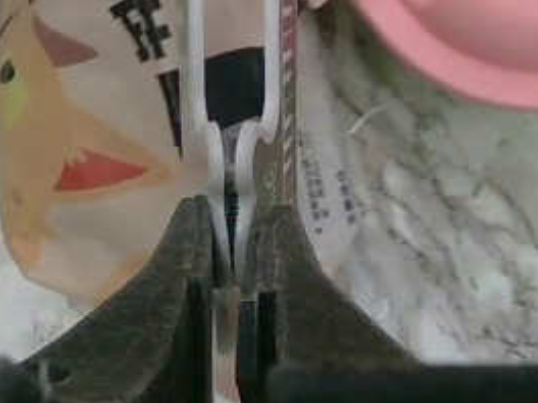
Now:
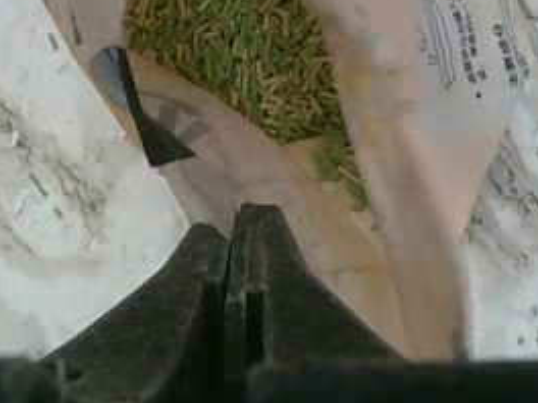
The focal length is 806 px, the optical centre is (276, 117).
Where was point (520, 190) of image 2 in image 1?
hidden
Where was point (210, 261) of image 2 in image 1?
on the gripper
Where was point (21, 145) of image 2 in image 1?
out of view
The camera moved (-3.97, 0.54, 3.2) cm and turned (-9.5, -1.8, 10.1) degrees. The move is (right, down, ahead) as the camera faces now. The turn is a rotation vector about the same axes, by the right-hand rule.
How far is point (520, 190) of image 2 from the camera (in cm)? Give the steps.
Same point in image 1: hidden, so can't triangulate
Depth by eye ≈ 30.4 cm
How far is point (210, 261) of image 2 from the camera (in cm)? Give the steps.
Same point in image 1: it moves with the camera, so can't triangulate
Depth by eye ≈ 11.1 cm
